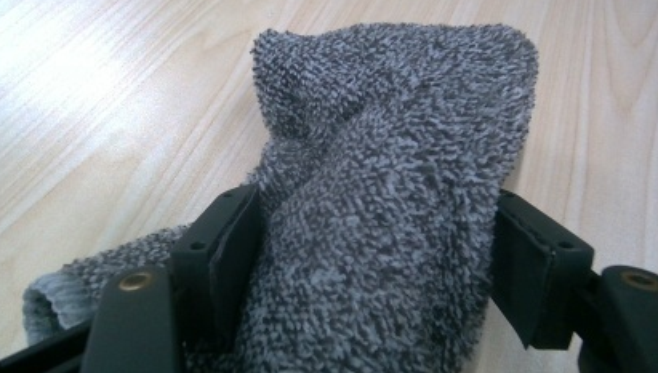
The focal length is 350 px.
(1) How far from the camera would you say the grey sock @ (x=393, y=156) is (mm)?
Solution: 76 mm
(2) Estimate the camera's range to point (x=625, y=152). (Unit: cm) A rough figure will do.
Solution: 13 cm
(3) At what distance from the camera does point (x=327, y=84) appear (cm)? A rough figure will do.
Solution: 9 cm
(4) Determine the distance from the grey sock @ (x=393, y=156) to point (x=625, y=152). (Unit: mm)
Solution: 114 mm
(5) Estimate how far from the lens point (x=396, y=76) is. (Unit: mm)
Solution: 87 mm
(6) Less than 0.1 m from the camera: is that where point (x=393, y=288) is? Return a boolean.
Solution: true
